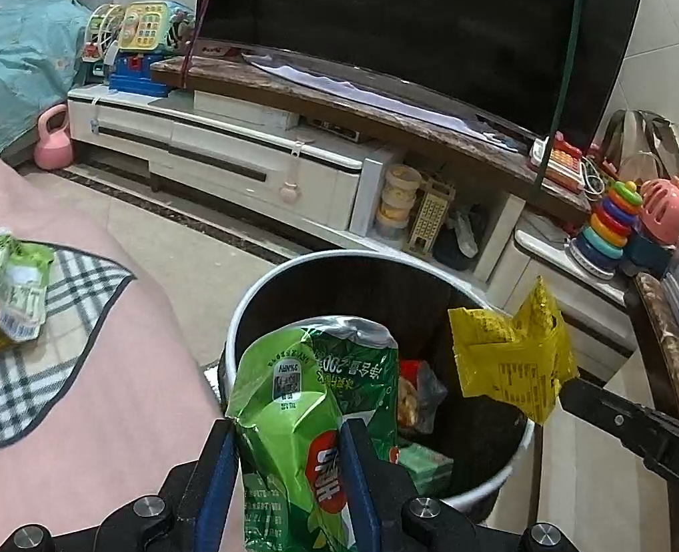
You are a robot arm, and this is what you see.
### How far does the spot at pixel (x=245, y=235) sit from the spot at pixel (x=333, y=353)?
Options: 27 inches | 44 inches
44 inches

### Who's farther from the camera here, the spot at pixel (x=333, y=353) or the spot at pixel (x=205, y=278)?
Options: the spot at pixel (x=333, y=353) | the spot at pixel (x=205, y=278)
the spot at pixel (x=205, y=278)

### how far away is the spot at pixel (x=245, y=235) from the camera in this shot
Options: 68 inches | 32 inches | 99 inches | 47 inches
47 inches

